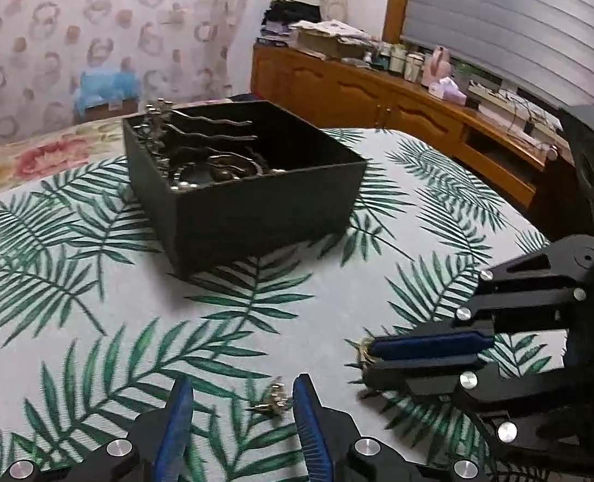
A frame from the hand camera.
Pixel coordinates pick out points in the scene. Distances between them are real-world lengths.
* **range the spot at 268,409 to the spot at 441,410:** 9.0 centimetres
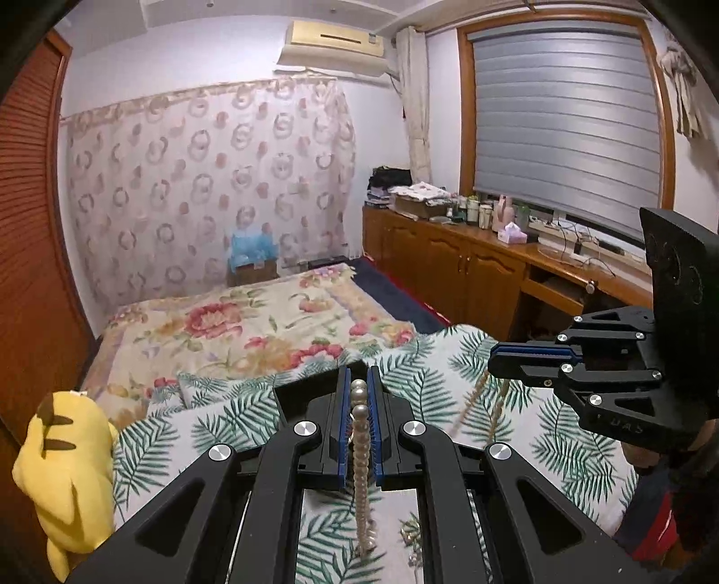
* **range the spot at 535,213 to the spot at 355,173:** 145.1 centimetres
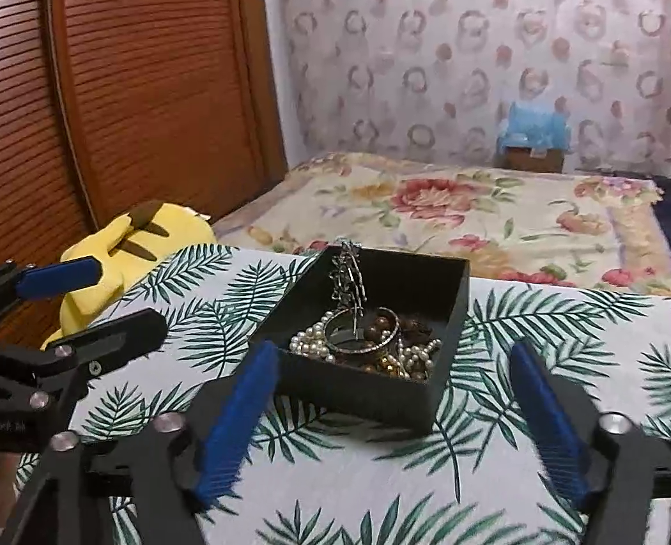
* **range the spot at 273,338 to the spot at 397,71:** 201.0 centimetres
